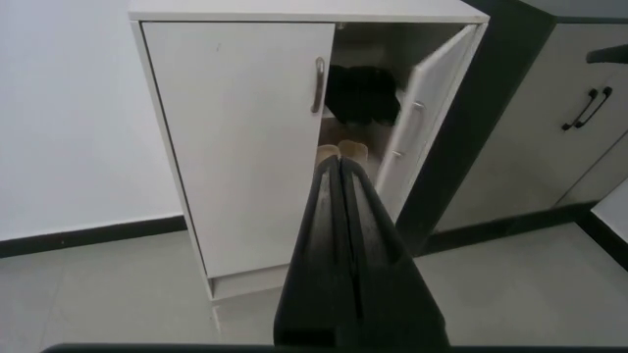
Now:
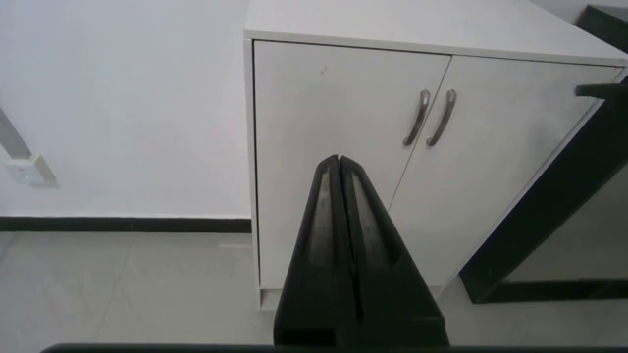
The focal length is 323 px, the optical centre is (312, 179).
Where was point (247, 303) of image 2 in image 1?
[199, 296]
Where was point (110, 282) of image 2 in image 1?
[45, 304]
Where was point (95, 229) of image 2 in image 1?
[19, 252]
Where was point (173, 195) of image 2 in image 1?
[103, 202]
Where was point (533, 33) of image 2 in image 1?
[408, 0]
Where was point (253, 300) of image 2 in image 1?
[204, 291]
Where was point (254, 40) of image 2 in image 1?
[141, 22]
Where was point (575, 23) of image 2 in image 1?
out of view
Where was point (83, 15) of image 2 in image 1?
out of view
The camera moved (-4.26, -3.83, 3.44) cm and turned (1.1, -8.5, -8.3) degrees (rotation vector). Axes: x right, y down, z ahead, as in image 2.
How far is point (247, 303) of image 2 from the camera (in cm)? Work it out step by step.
In image 1: (199, 296)
Lens distortion: small
Without the rotation = (199, 296) rotated by (-1.1, 8.5, 8.3) degrees = (234, 284)
Shift in y = 284 − 303 = -19 px
Pixels from centre = 284 − 179 = 105 px
Depth = (focal length × move down − pixels from centre × move ahead) / shift = (323 × (-3.83) − 105 × 3.44) / (-19) = (-1237.09 − 361.2) / (-19) = -1598.29 / (-19) = 84.1 cm
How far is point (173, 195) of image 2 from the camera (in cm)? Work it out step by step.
In image 1: (103, 202)
Lens distortion: small
Without the rotation = (103, 202) rotated by (-1.1, 8.5, 8.3) degrees = (164, 181)
Shift in y = 181 − 195 = -14 px
Pixels from centre = 181 − 179 = 2 px
Depth = (focal length × move down − pixels from centre × move ahead) / shift = (323 × (-3.83) − 2 × 3.44) / (-14) = (-1237.09 − 6.88) / (-14) = -1243.97 / (-14) = 88.9 cm
